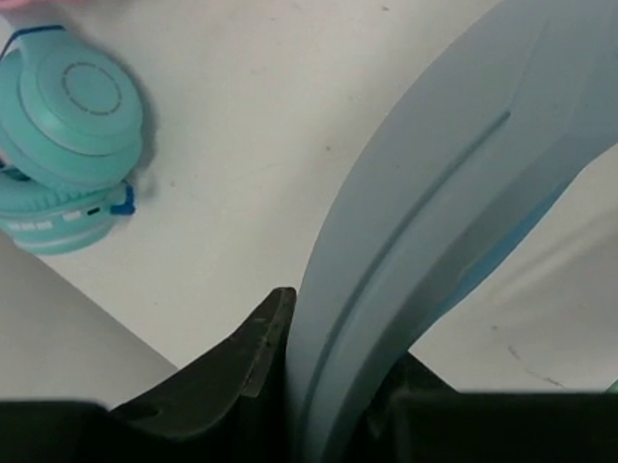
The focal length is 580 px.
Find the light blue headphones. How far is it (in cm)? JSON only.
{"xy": [61, 107], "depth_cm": 30.8}
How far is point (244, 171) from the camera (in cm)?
37.0
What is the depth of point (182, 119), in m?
0.365
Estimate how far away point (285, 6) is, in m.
0.301
